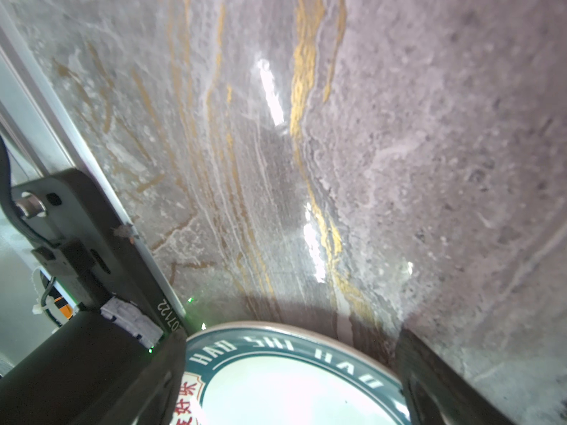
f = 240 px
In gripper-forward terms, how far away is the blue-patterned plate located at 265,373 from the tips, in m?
~0.018 m.
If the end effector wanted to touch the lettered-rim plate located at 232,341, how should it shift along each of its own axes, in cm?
2.8 cm left, 2.4 cm down, 1.9 cm forward.
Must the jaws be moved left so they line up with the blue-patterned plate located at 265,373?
Yes.
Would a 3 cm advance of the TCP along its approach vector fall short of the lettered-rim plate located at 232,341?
No.
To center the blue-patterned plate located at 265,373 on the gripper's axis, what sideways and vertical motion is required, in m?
0.012 m left, 0.047 m down.
